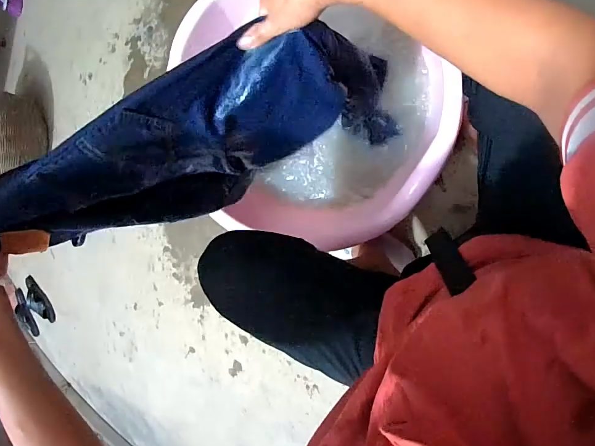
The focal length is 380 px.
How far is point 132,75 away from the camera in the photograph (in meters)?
1.02

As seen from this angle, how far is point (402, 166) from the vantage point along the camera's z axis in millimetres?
703

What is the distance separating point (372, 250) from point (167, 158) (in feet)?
1.56

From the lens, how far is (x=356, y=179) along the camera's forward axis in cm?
74.1

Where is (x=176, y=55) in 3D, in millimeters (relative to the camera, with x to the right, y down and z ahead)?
(-260, -328, 689)

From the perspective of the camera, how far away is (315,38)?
0.38 metres

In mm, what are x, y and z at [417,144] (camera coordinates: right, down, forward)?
(226, -150, 685)

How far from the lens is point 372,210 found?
666 mm

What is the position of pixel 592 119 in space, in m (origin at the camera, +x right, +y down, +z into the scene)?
(0.144, -0.050, 0.140)

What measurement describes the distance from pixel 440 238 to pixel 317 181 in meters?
0.35

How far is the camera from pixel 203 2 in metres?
0.64

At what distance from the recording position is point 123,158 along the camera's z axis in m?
0.38

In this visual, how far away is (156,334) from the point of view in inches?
46.24

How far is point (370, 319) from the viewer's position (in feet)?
1.49
